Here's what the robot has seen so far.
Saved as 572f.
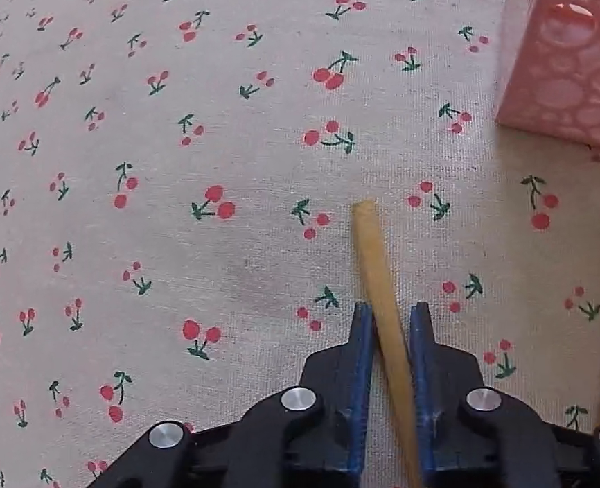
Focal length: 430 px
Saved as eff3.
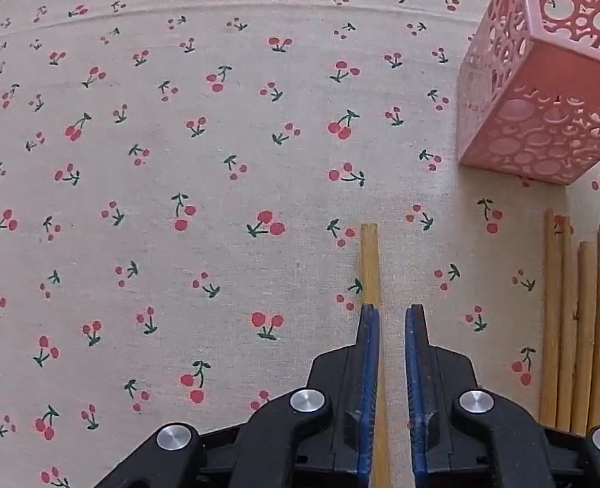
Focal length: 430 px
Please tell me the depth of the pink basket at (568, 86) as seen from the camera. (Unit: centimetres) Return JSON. {"result_cm": 13.0}
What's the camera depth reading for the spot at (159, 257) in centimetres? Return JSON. {"result_cm": 19.4}
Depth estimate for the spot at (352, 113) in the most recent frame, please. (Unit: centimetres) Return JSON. {"result_cm": 21.5}
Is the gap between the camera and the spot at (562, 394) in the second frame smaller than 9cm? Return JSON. {"result": false}
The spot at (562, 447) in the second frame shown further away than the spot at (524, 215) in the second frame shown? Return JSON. {"result": false}
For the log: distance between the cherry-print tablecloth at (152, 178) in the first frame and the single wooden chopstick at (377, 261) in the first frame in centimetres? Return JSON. {"result_cm": 8.9}
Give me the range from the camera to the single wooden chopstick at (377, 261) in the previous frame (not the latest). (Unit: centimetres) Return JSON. {"result_cm": 12.8}
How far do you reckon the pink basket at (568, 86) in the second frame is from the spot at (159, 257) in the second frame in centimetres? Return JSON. {"result_cm": 19.0}
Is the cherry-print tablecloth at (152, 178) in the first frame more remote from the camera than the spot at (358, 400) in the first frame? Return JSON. {"result": true}
